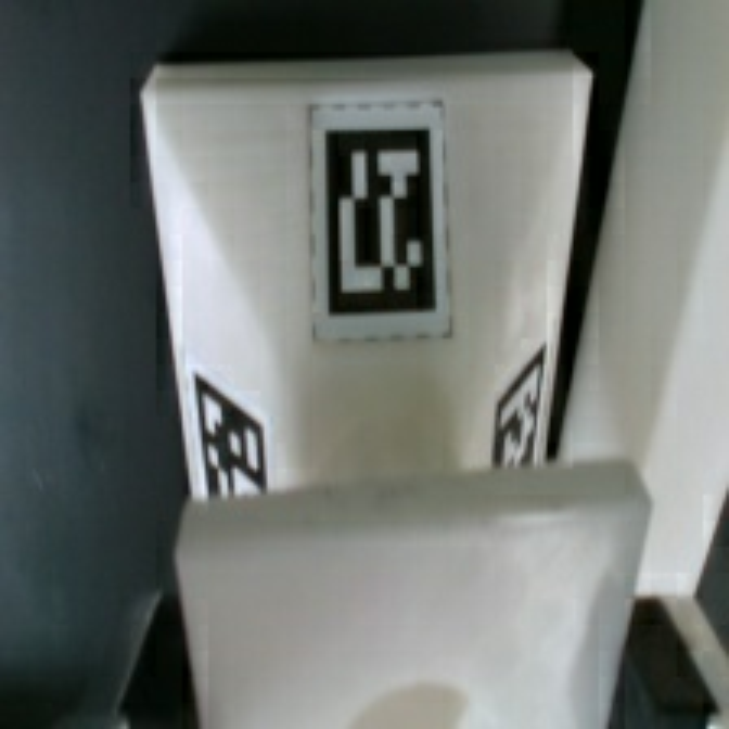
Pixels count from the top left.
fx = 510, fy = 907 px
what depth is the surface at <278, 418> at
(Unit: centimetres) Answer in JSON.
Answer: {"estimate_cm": 9.6}
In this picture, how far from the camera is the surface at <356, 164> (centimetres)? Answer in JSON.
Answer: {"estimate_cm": 9.1}
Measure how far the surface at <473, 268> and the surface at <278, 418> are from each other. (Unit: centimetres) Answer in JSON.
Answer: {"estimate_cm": 4.0}
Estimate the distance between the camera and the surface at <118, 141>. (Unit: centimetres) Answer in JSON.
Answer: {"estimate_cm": 10.5}
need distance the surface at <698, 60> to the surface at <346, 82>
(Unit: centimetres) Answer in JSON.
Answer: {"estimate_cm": 6.3}
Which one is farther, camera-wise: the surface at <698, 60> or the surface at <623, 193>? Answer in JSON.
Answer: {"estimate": "surface at <623, 193>"}
